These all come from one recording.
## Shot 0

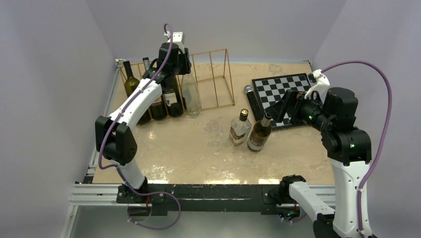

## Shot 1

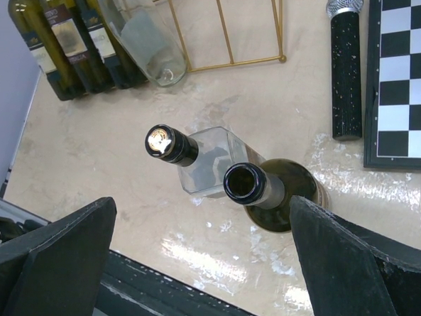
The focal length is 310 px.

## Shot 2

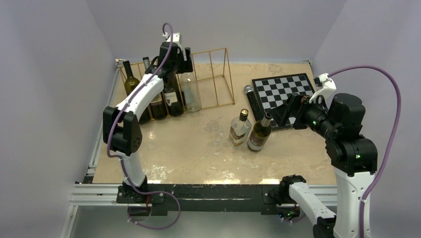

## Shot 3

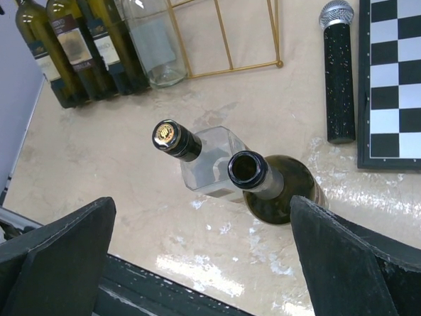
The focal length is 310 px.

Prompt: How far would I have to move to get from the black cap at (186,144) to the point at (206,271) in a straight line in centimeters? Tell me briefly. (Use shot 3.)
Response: It's about 31.0 cm.

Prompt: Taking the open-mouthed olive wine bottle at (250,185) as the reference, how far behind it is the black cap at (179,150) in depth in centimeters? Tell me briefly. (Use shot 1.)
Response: by 5.7 cm

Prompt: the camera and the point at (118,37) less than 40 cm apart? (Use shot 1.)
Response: no

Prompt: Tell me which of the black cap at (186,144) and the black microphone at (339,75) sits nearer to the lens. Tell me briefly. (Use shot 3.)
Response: The black cap is closest.

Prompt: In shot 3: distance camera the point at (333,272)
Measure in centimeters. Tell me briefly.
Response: Somewhere near 10.0 cm.

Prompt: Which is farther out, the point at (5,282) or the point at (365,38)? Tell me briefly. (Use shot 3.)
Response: The more distant is the point at (365,38).

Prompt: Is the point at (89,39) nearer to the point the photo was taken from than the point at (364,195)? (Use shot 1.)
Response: no

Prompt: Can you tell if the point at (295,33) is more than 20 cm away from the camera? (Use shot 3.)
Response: yes

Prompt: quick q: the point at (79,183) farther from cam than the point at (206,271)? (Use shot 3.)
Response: yes

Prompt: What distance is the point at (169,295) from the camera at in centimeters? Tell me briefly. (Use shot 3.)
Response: It's 52.8 cm away.

